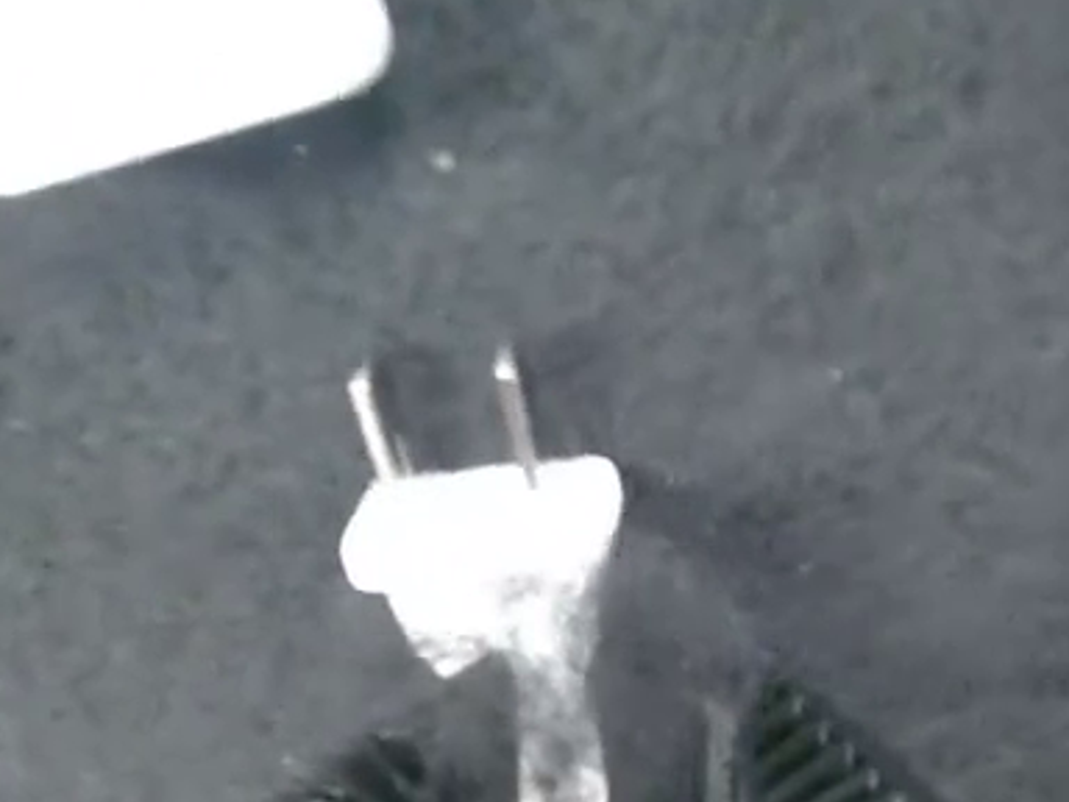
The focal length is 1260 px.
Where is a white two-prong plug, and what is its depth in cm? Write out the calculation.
Pixel: (491, 552)
Edges: (353, 580), (600, 592)
Span in the image = √((600 − 353)² + (592 − 580)²) = 247 px
Actual span ≈ 2.3 cm
Depth = focal length × actual span / span in the image = 1260 × 2.3 / 247 = 11.7 cm
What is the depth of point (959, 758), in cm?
12.9
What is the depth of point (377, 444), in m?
0.11
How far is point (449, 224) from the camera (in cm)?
10.6
